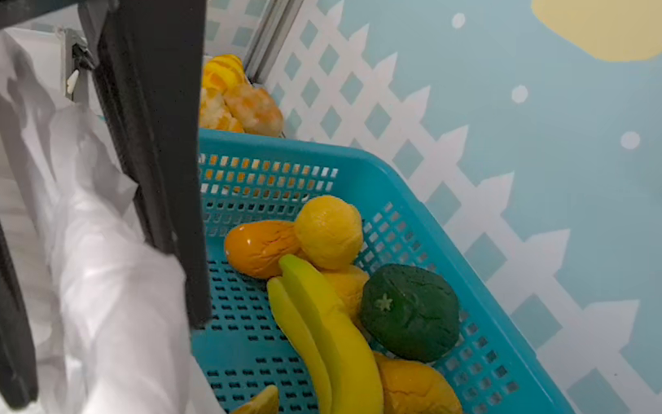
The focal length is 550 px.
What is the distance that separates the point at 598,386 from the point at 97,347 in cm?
49.1

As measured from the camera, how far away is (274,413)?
323 millimetres

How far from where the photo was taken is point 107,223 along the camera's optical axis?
0.087 metres

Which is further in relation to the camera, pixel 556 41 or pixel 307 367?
pixel 556 41

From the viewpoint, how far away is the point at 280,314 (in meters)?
0.492

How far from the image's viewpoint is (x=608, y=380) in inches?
19.67

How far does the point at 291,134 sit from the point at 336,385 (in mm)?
425

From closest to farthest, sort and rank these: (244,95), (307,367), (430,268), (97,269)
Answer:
(97,269), (307,367), (430,268), (244,95)

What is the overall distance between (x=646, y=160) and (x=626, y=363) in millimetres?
133

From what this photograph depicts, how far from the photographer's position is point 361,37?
2.274ft

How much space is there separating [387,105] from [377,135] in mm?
34

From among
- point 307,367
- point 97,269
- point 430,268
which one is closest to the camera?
point 97,269

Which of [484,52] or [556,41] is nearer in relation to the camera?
[556,41]

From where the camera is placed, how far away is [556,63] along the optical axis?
526 millimetres

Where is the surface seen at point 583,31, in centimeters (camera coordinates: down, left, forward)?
(-13.5, -18.7, 51.0)

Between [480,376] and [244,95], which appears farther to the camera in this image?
[244,95]

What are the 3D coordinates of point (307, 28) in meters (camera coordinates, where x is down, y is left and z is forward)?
(-0.231, 0.033, 0.770)

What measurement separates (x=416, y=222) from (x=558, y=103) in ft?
0.463

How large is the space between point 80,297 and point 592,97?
493mm

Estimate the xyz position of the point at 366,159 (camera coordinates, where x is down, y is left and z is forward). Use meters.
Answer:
(-0.044, -0.027, 0.557)

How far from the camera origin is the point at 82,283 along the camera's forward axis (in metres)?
0.078

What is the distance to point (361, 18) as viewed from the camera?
2.276 ft

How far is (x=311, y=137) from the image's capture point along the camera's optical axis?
29.79 inches
